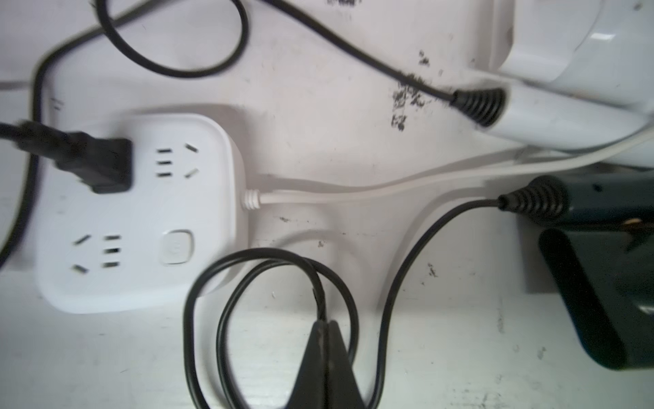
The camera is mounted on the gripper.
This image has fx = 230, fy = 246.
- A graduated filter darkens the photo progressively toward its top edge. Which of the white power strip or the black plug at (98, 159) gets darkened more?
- the black plug
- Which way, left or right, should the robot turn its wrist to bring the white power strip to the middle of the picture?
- left
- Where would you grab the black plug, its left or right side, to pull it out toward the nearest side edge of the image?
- left
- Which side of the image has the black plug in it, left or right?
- left
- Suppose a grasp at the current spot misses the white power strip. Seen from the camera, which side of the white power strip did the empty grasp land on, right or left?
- right
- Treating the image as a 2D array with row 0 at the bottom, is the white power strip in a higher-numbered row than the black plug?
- no
